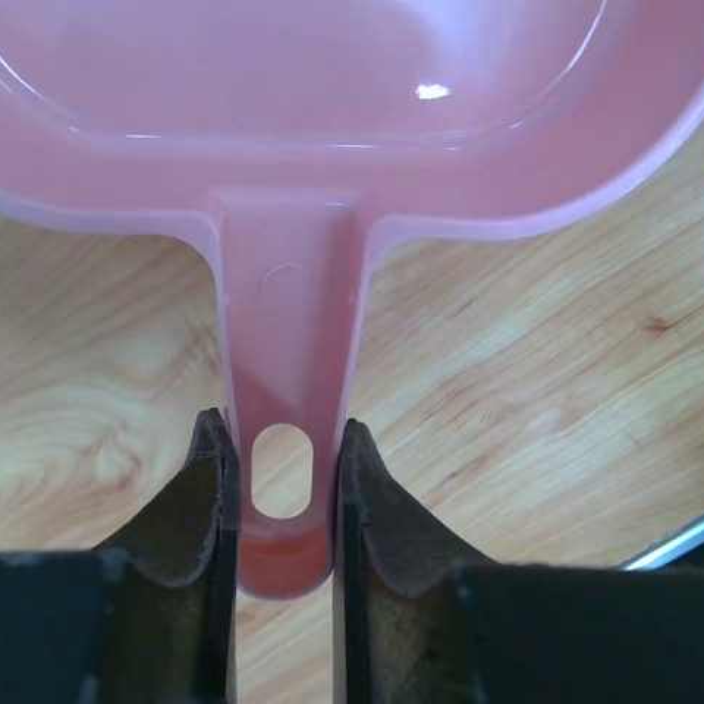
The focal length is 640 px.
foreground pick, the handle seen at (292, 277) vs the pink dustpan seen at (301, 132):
The handle.
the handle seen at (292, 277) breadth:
2.1 cm.
